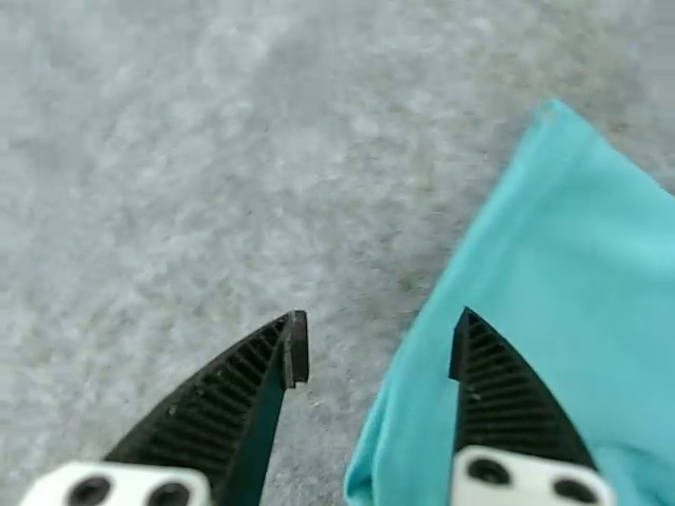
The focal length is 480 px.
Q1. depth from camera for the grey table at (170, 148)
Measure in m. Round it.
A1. 0.15

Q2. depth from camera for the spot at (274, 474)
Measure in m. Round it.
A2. 0.17

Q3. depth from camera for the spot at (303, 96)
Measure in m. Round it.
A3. 0.15

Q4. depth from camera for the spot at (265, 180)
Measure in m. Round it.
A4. 0.15

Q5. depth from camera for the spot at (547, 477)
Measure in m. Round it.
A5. 0.07

